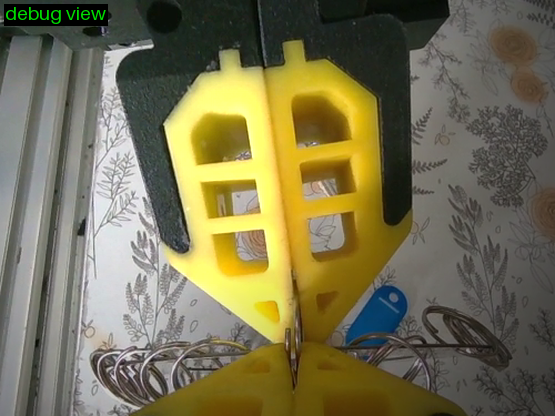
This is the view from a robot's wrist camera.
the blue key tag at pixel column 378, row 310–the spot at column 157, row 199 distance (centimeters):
19
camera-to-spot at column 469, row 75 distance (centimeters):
33
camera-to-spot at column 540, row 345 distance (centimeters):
25
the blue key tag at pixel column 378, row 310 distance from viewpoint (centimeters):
25
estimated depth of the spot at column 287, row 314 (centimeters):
9
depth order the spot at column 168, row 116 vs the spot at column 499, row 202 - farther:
spot at column 499, row 202
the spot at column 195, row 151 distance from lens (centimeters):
8
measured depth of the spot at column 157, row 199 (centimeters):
9
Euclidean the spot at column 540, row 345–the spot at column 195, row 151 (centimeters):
26
